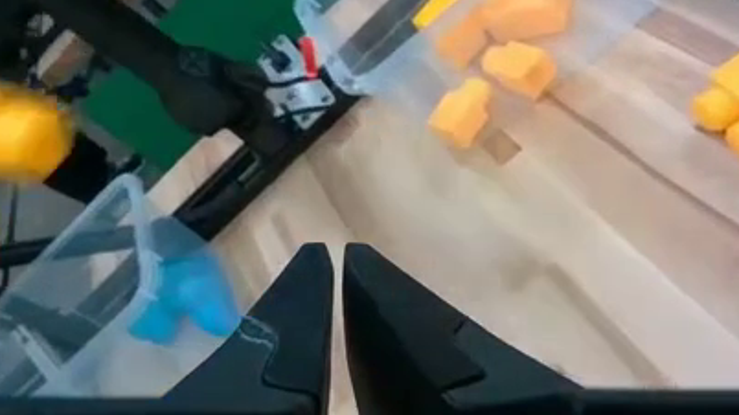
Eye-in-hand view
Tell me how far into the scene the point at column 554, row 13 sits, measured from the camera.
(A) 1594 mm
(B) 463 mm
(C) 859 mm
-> B
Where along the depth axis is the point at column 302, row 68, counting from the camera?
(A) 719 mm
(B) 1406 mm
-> A
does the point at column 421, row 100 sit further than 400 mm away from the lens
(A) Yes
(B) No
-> A
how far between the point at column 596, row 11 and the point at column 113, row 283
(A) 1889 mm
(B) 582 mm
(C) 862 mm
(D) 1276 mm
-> B
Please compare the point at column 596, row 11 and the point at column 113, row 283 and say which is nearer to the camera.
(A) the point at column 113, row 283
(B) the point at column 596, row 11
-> B
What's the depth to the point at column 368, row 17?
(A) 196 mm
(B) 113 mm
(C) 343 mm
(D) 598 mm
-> D
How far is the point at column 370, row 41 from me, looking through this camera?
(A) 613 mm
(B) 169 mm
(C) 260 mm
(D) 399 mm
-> A
